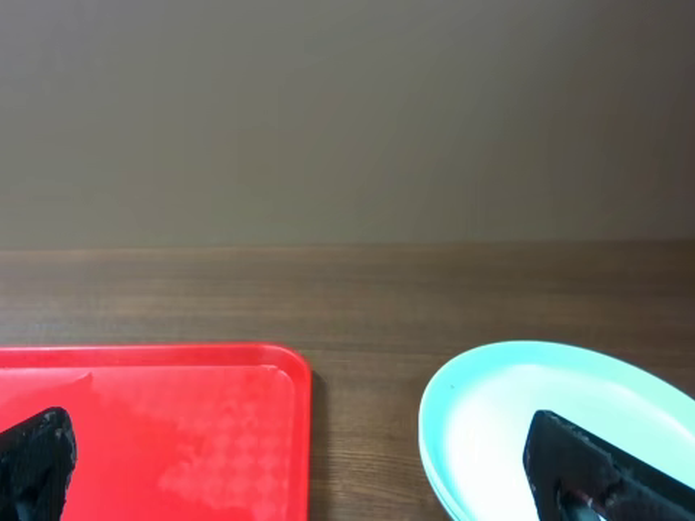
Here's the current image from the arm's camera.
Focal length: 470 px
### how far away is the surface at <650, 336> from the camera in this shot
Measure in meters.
0.442 meters.

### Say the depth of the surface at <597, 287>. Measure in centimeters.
52.1 centimeters.

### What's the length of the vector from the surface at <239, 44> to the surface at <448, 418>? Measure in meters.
0.448 meters.

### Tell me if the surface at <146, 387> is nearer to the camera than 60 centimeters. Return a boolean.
True

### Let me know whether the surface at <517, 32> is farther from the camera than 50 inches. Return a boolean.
False

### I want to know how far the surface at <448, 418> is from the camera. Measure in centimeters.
32.5 centimeters.

